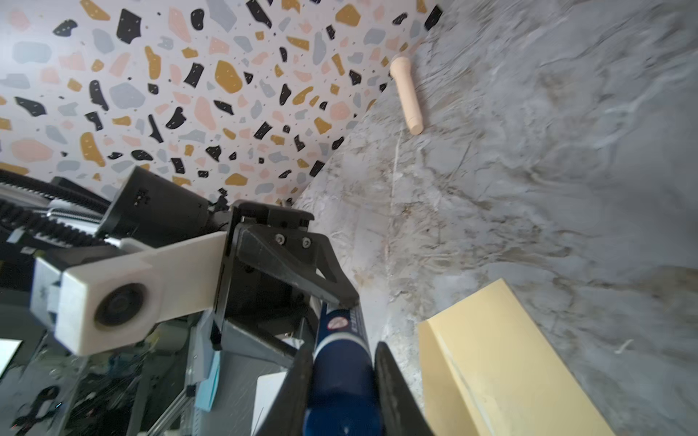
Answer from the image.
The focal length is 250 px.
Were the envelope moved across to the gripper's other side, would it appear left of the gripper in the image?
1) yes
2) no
1) yes

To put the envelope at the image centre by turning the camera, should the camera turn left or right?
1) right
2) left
1) right

